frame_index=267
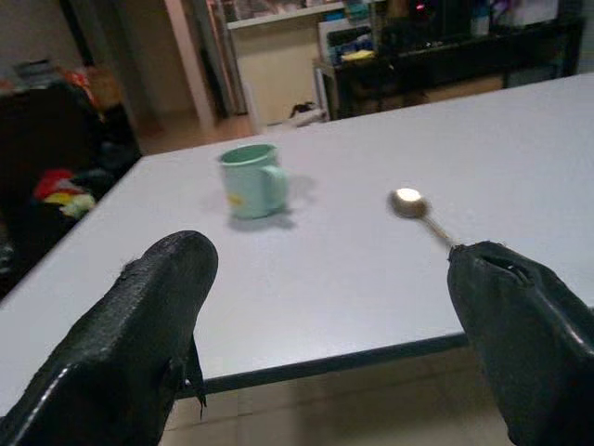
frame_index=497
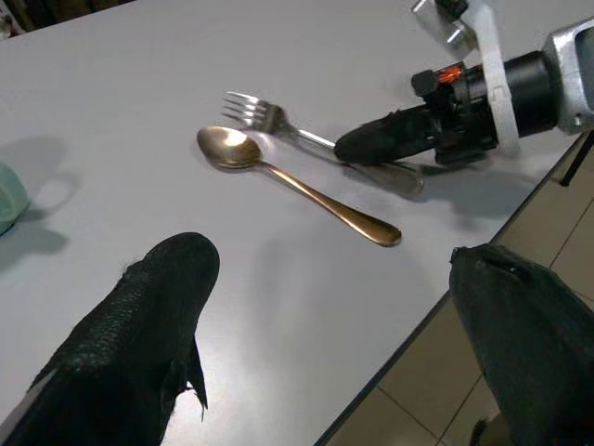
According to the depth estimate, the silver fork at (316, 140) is 0.321 m from the camera.
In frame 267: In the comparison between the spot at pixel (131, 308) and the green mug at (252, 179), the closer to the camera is the spot at pixel (131, 308).
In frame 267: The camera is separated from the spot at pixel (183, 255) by 0.085 m.
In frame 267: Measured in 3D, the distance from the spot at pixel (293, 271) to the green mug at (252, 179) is 0.127 m.
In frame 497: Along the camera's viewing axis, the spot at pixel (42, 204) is 0.295 m out.
